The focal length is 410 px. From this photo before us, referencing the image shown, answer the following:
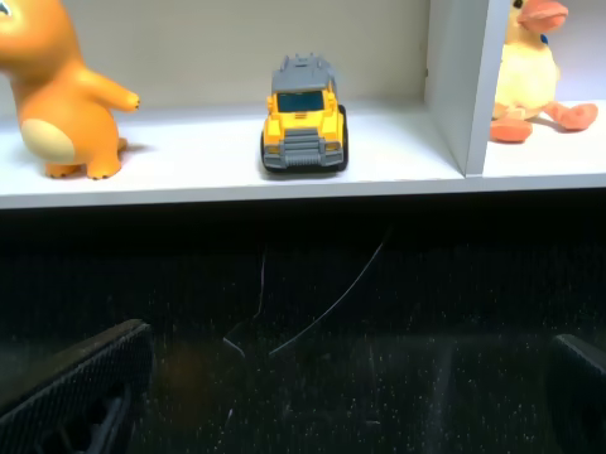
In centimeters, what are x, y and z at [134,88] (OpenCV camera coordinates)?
(-18.4, -15.2, 45.9)

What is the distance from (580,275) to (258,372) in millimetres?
267

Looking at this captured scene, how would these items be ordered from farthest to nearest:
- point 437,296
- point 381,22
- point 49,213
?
1. point 49,213
2. point 381,22
3. point 437,296

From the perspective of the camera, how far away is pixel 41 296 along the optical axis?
36.7 cm

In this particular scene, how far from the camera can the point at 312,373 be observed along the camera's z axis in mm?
271

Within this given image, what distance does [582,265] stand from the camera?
0.33 meters

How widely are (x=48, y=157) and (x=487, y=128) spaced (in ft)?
1.03

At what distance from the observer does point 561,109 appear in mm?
322

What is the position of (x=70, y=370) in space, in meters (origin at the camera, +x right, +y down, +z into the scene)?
(-0.043, 0.026, 0.077)

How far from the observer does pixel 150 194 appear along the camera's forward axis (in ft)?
1.02

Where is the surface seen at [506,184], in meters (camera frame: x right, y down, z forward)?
(0.145, -0.030, 0.282)

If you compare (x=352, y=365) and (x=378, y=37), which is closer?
(x=352, y=365)

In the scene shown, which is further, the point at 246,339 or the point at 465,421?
the point at 246,339

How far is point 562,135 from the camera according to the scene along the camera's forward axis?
0.32 meters

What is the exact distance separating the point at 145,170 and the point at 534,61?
324 millimetres

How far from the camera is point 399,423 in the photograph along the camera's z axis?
0.770 ft

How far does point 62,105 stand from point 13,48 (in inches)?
1.72

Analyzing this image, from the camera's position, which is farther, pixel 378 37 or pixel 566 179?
pixel 378 37

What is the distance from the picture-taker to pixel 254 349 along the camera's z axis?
293 mm

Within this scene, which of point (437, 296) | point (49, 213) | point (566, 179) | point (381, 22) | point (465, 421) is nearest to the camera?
point (465, 421)

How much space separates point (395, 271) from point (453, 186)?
0.10 meters

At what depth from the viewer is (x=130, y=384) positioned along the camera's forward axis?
3.63 inches

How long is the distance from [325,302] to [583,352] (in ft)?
0.82
